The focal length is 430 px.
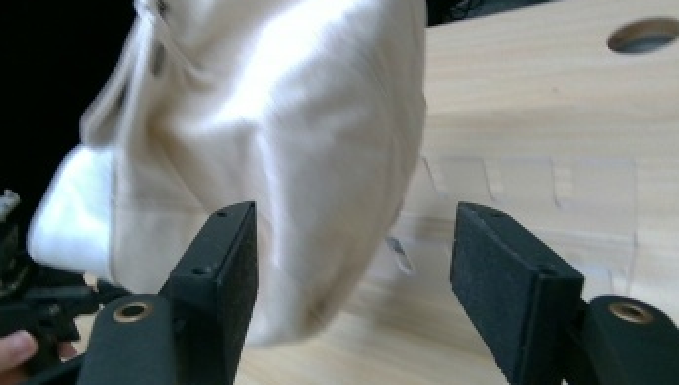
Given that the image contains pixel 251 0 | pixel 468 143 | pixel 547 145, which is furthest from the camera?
pixel 468 143

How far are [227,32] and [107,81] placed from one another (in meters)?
1.041

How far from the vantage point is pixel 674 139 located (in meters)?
0.290

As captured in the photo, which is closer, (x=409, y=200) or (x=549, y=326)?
(x=549, y=326)

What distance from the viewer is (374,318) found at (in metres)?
0.303

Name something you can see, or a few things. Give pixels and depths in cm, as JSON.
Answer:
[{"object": "cloth", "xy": [277, 139], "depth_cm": 16.0}]

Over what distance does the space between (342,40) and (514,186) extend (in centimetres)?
16.6

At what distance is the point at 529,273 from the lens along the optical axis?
7.4 cm

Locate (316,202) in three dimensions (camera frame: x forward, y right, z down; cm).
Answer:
(16.8, -0.9, 0.4)

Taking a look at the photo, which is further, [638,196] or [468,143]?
[468,143]

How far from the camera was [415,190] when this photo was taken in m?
0.348

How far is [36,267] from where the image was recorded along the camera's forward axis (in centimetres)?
31.5

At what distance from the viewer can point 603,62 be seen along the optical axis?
36.6 cm

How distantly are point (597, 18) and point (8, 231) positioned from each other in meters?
0.518

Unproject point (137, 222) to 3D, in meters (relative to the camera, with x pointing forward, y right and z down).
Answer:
(0.164, -0.079, 0.012)

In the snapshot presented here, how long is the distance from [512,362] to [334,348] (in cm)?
23.8

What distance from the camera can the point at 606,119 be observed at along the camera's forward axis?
0.325 meters

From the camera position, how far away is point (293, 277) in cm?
17.0
